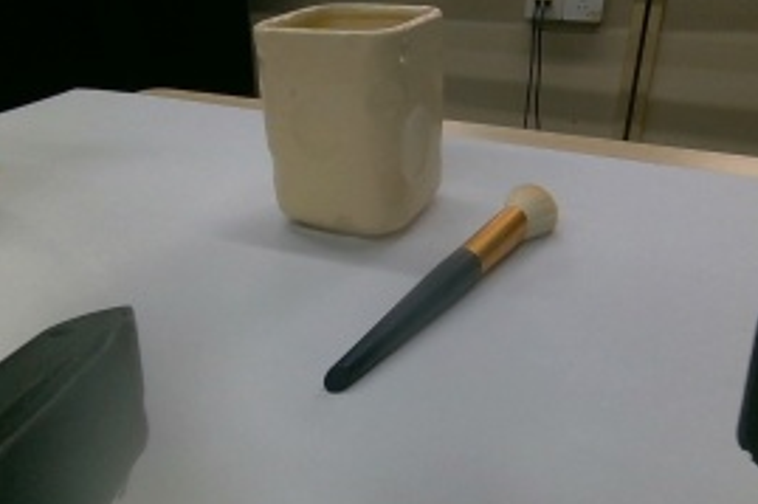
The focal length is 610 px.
Could you tell me how long the cream square cup located at (350, 54) is in the real world? Give it in cm. Just the number. 13.5
What's the actual width across the cream square cup located at (350, 54)? Give it in cm. Just the number. 9.4
